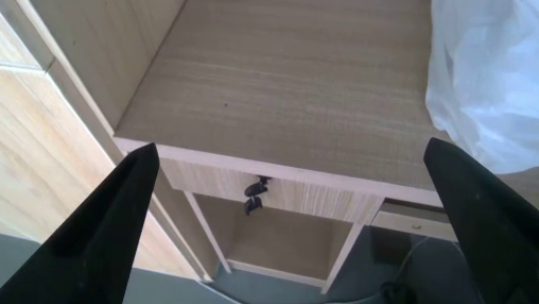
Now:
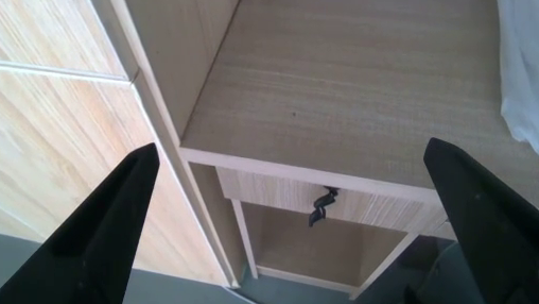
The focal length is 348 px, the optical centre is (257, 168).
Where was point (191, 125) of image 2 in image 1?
[126, 116]
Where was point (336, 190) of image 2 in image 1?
[267, 179]
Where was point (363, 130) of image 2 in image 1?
[291, 120]
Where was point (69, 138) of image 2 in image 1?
[7, 128]
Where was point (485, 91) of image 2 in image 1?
[415, 83]
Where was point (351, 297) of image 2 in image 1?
[322, 290]
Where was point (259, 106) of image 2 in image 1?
[194, 98]
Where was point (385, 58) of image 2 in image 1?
[323, 51]
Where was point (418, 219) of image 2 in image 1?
[353, 208]
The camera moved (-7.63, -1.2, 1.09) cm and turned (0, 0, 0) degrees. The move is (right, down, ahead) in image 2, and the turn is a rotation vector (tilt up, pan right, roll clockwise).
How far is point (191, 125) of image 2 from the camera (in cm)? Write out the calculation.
Match in image 1: (126, 116)
Lens distortion: small
With the camera's turn undone = (126, 116) rotated by (0, 0, 0) degrees = (126, 116)
Shift in x = 126 - 191 = -65 px
Pixels from centre = 126 - 257 = -131 px
Depth = (focal length · move right - pixels from centre · move ahead) / shift = (348 · (-7.63) - (-131) · 1.09) / (-65) = (-2655.24 - (-142.79)) / (-65) = -2512.45 / (-65) = 38.7 cm
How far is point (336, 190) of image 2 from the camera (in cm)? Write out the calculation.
Match in image 1: (267, 179)
Lens distortion: small
With the camera's turn undone = (267, 179) rotated by (0, 0, 0) degrees = (267, 179)
Shift in x = 267 - 336 = -69 px
Pixels from centre = 267 - 257 = 10 px
Depth = (focal length · move right - pixels from centre · move ahead) / shift = (348 · (-7.63) - 10 · 1.09) / (-69) = (-2655.24 - 10.9) / (-69) = -2666.14 / (-69) = 38.6 cm
